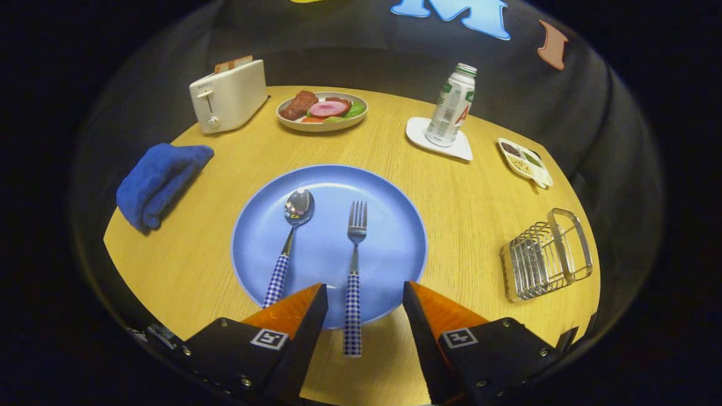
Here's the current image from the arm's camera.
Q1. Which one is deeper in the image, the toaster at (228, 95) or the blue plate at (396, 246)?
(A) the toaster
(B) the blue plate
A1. (A) the toaster

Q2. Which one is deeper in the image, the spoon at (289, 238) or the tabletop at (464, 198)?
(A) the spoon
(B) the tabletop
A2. (B) the tabletop

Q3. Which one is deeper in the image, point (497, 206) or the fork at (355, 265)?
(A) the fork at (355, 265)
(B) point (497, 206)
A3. (B) point (497, 206)

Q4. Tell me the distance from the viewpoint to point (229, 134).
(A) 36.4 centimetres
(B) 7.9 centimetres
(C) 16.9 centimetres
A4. (A) 36.4 centimetres

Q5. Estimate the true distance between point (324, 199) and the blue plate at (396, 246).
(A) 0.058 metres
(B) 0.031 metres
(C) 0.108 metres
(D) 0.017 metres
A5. (C) 0.108 metres

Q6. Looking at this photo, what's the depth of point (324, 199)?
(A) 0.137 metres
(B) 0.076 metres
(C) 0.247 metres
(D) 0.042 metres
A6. (C) 0.247 metres

